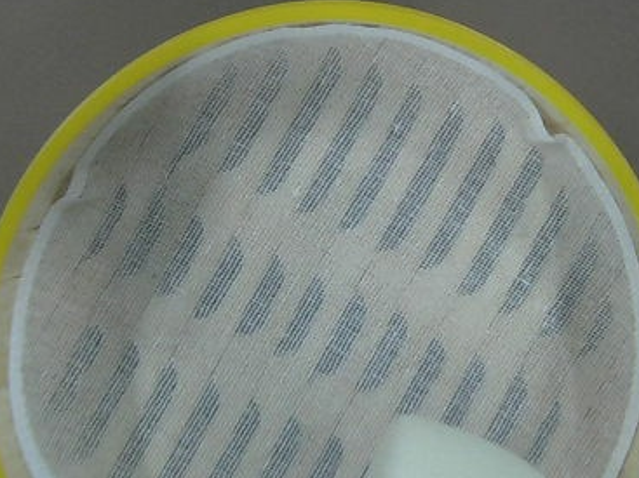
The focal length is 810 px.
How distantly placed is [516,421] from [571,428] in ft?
0.064

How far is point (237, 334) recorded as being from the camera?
29.4 cm

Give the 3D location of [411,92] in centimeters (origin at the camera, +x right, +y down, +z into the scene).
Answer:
(3.2, -5.1, 27.8)

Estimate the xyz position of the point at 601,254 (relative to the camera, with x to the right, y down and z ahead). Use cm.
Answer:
(9.8, 0.6, 27.6)

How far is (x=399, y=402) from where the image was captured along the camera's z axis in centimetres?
29.2

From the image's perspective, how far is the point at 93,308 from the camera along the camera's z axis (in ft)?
0.964

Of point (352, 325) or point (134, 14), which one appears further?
point (134, 14)

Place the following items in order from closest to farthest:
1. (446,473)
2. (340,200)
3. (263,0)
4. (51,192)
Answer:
1. (446,473)
2. (51,192)
3. (340,200)
4. (263,0)

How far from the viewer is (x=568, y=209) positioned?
279 millimetres

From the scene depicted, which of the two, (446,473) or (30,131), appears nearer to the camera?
(446,473)

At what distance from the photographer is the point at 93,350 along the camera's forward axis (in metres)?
0.295

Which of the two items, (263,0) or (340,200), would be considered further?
(263,0)

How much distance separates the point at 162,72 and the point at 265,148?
49mm

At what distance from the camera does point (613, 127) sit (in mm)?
300

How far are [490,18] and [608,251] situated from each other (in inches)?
3.91

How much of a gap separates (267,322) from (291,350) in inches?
0.52

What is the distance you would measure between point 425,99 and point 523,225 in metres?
0.056

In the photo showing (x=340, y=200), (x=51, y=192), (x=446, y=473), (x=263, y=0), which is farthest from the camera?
(x=263, y=0)

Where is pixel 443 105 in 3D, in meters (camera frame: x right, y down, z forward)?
(0.043, -0.047, 0.278)

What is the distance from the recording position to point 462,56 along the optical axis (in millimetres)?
261

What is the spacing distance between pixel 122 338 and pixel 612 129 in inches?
7.74

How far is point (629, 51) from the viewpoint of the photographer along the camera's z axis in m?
0.298

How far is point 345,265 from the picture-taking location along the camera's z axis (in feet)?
0.951
